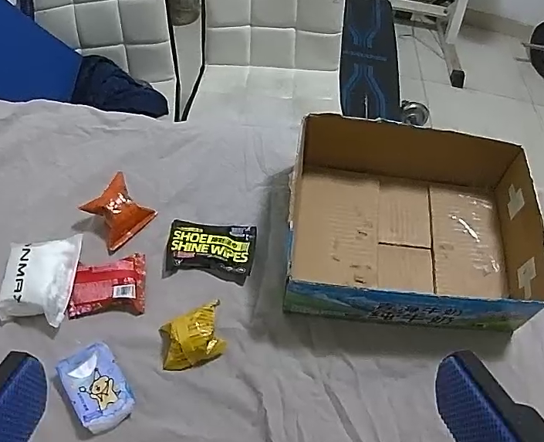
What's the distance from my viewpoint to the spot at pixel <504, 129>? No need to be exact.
184 centimetres
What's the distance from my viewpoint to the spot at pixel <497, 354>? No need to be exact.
56 centimetres
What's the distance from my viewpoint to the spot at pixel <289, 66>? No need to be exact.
131 centimetres
